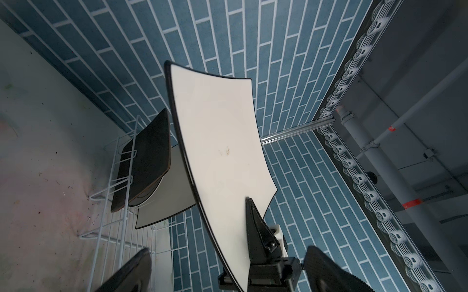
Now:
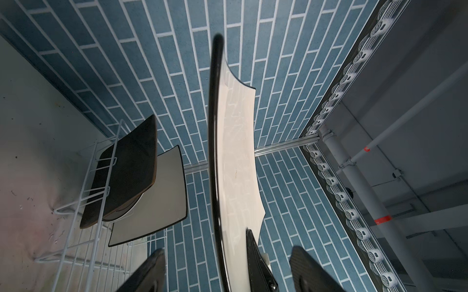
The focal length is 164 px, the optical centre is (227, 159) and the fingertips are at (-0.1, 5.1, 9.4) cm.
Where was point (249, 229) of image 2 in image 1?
[249, 198]
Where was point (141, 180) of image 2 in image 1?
[157, 169]
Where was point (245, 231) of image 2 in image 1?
[244, 200]
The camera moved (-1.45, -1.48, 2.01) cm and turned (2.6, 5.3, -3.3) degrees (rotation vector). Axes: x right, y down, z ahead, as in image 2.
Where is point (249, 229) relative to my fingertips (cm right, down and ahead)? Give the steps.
Same point in image 1: (249, 198)
Lens distortion: small, but non-square pixels can throw off triangulation
Estimated depth ≈ 19.8 cm
Right of the camera ≈ 2.6 cm
Down from the camera ≈ 7.9 cm
Offset = (right, down, depth) − fingertips = (2.6, 7.9, 19.8) − (-0.1, 5.1, 9.4) = (2.7, 2.8, 10.4) cm
Between the fingers? no
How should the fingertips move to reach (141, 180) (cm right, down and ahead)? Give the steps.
Same point in image 1: (157, 169)
Lens distortion: small, but non-square pixels can throw off triangulation
Estimated depth ≈ 30.9 cm
Right of the camera ≈ -16.2 cm
Down from the camera ≈ 3.6 cm
Offset = (right, down, depth) − fingertips = (-16.2, 3.6, 30.9) − (-0.1, 5.1, 9.4) = (-16.1, -1.5, 21.5) cm
Between the fingers? no
